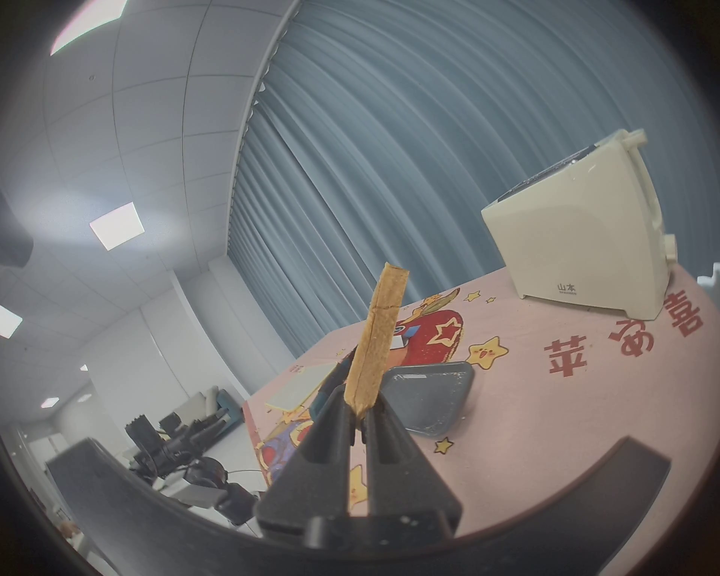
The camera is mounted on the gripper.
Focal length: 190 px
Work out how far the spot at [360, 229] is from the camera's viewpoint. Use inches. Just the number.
48.2
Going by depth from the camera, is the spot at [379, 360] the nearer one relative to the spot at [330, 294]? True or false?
true
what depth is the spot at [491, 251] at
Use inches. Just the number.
32.4
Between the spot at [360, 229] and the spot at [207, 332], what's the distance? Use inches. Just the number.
140.7
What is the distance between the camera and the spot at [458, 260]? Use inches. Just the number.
37.5
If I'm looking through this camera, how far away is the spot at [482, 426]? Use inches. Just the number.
5.5
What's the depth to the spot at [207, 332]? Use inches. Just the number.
118.9
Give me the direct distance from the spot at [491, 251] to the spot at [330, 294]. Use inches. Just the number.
53.5
